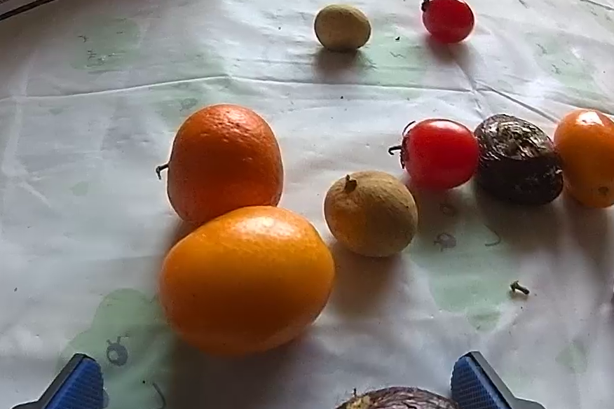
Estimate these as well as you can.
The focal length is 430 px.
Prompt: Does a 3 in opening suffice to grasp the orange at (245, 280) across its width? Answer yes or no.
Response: Yes

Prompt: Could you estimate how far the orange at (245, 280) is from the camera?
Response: I'd estimate 9.4 cm.

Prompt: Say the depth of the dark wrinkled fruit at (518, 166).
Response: The dark wrinkled fruit at (518, 166) sits about 13.4 cm away.

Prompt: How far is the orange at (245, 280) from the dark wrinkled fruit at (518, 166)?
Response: Best guess: 10.8 cm.

